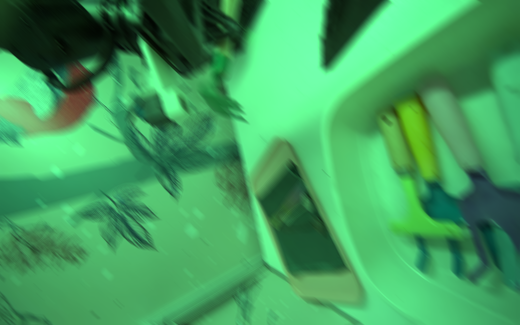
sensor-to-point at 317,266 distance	447 mm
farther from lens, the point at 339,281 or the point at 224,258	The point at 224,258
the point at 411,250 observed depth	265 mm
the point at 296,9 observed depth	366 mm
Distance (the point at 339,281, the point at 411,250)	191 mm
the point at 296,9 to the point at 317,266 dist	534 mm
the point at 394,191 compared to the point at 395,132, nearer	The point at 395,132
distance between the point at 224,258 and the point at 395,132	695 mm
